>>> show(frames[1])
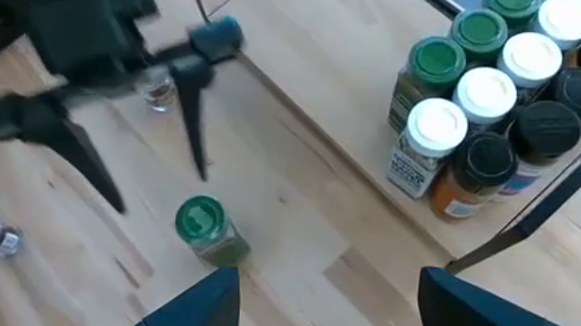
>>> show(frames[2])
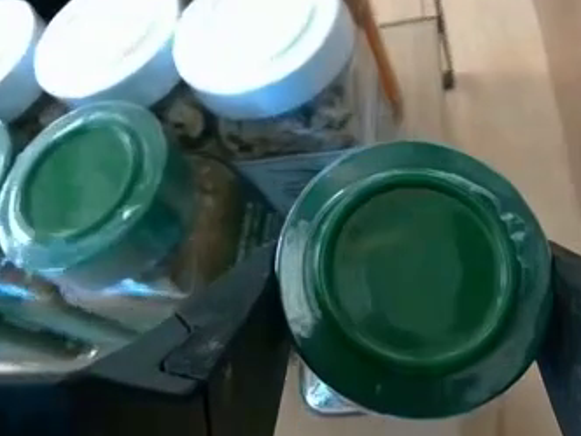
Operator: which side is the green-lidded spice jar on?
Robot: right
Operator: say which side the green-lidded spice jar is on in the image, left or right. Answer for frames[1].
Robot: right
